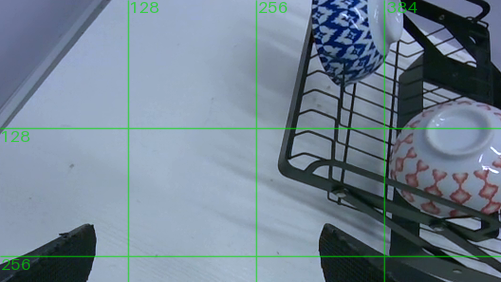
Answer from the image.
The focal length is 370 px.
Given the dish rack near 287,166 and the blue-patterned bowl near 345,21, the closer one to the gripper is the dish rack.
